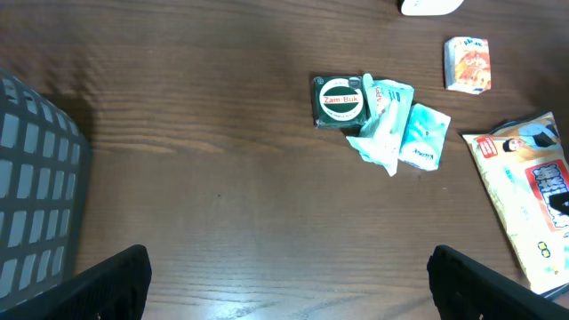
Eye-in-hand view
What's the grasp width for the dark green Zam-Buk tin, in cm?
6.4cm.
